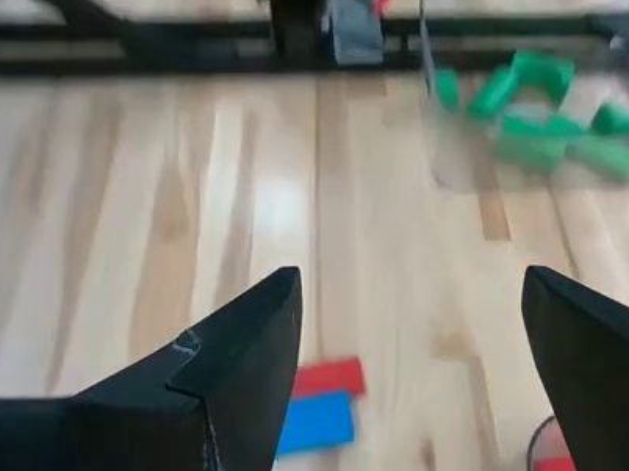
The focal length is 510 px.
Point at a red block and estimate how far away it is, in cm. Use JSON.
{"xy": [338, 374], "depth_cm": 35.3}
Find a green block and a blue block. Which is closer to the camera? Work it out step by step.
Green block: at (603, 154), depth ≈ 47.0 cm
Blue block: at (318, 427), depth ≈ 32.3 cm
Depths: 32.3 < 47.0
Closer to the camera: blue block
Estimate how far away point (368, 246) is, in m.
0.43
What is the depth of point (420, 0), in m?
0.59
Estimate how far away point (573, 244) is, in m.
0.44
